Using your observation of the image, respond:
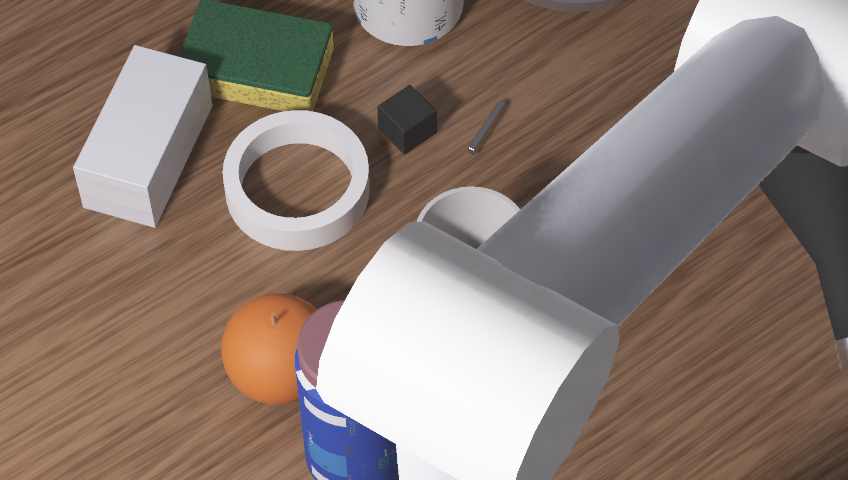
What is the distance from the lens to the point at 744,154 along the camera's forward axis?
945 millimetres

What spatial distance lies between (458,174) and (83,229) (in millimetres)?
254

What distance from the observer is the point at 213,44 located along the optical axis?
1.480m

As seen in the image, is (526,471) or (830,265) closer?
(526,471)

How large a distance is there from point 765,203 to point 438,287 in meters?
0.661

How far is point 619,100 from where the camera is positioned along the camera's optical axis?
1.489 meters

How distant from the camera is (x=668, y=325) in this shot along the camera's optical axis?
54.88 inches

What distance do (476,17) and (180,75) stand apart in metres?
0.224

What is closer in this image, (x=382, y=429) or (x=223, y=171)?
(x=382, y=429)

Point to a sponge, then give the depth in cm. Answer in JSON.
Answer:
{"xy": [260, 55], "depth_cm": 147.5}

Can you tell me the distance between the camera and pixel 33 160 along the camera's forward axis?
1.465 m

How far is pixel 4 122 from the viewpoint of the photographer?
1.482 meters

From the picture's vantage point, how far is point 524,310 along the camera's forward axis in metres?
0.820

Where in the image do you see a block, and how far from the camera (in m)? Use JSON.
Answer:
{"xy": [143, 136], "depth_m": 1.415}

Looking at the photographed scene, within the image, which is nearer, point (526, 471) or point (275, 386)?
point (526, 471)

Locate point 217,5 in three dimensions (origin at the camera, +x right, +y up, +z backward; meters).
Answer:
(-0.144, 0.163, -1.498)

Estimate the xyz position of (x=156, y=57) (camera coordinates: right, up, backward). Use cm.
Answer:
(-18.0, 12.3, -144.9)

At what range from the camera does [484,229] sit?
4.507 ft

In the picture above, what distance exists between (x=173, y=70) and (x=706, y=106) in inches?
22.88
